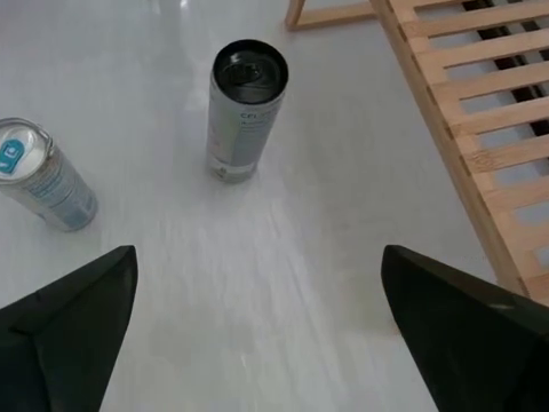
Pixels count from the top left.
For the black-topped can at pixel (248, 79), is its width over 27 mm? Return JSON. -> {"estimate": true}
